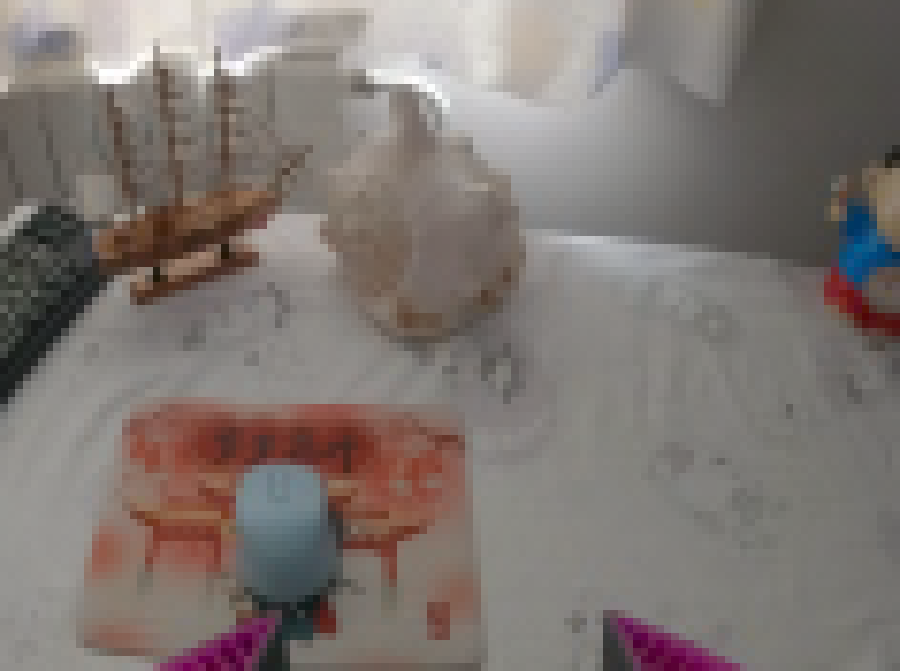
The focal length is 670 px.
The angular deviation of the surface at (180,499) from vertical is 88 degrees.
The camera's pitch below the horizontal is 43 degrees.
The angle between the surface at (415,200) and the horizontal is 56 degrees.
